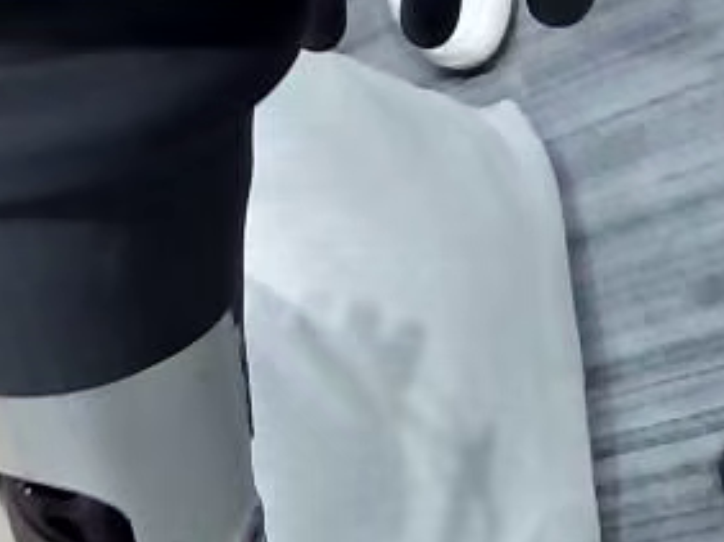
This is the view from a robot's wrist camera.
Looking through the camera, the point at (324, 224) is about 378 millimetres away.
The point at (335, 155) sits 395 millimetres from the camera.
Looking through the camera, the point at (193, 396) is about 67 millimetres away.
